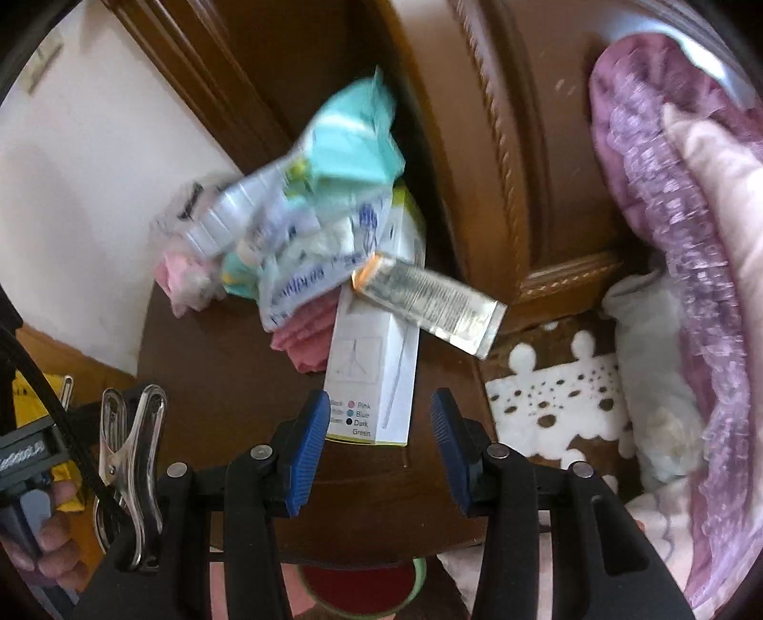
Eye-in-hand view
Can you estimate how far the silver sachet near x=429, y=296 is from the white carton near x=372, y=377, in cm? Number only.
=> 6.1
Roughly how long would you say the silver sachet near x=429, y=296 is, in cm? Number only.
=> 9.7
